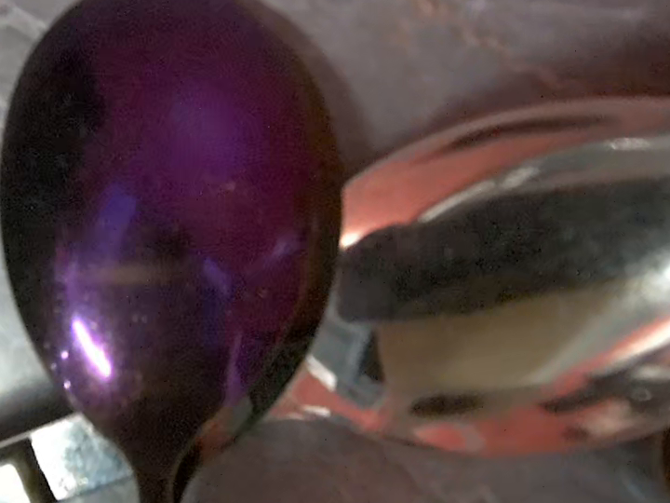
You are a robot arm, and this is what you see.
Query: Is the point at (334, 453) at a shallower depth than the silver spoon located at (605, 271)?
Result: Nope.
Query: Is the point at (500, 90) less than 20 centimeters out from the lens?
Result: Yep.
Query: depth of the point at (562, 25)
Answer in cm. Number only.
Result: 9.5
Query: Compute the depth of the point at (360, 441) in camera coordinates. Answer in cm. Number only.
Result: 10.3
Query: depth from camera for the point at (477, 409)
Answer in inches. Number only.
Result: 3.3
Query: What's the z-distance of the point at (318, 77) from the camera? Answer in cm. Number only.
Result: 8.8
